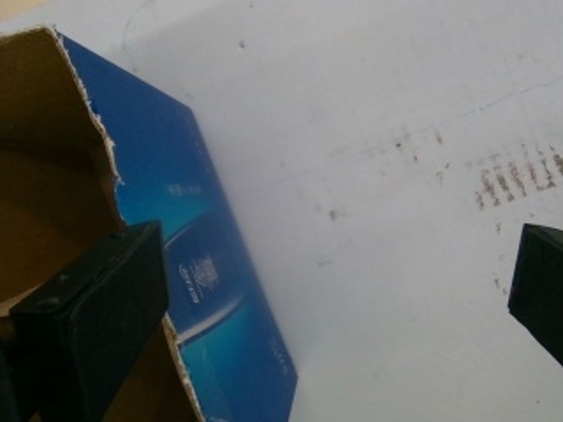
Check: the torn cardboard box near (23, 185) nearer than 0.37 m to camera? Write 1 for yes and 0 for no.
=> 1
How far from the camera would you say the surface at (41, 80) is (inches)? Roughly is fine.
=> Around 8 in.
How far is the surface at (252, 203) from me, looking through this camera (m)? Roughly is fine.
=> Around 0.32 m.
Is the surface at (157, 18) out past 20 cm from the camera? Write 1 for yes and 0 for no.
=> 1
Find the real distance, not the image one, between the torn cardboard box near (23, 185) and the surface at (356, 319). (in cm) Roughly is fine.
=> Around 26 cm.
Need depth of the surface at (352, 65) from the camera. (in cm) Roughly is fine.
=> Around 30 cm.
